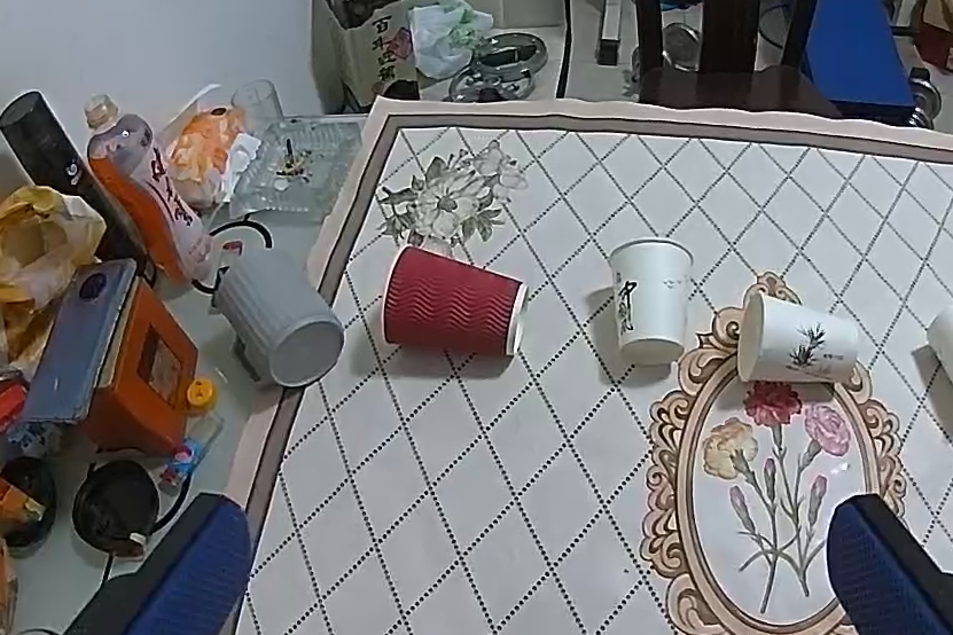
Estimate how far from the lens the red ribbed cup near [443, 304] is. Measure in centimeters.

About 56.5 cm.

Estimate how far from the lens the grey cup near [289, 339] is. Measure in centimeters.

About 55.6 cm.

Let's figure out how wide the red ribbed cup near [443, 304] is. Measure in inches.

About 3.0 in.

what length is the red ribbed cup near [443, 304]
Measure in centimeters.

About 11.0 cm.

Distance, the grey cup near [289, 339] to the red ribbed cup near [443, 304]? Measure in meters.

About 0.132 m.

